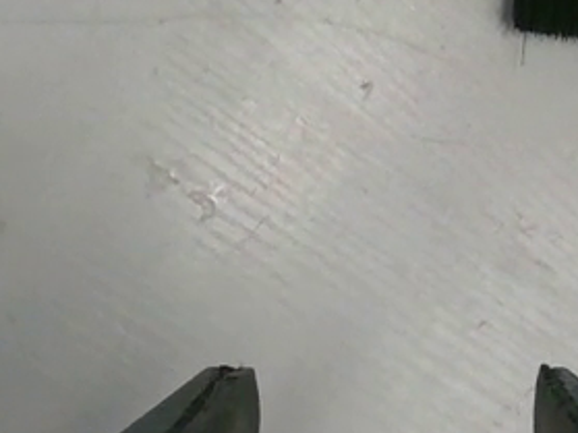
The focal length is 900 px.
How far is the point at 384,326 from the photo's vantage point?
0.250 metres

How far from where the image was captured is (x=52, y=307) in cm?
23.7

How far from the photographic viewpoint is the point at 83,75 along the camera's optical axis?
0.789ft

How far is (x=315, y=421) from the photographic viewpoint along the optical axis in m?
0.246

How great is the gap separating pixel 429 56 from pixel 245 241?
0.074 metres

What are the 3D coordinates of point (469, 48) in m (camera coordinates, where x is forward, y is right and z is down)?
(0.257, 0.053, -0.048)

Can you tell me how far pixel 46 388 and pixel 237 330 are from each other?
50 mm

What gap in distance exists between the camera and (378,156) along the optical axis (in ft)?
0.825

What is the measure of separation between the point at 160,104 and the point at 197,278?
1.83 inches

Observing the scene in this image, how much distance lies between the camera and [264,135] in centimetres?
24.7

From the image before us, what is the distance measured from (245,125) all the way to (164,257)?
4.1 centimetres

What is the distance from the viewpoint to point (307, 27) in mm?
250

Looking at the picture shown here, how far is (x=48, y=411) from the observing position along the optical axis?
9.29 inches

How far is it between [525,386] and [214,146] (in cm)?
11.3

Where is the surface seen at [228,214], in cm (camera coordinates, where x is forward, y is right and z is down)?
(24.5, -1.4, 0.0)

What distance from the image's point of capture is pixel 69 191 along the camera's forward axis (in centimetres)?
23.9

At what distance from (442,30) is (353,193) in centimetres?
5.4

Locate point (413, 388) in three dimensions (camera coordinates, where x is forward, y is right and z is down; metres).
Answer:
(0.251, 0.037, 0.049)
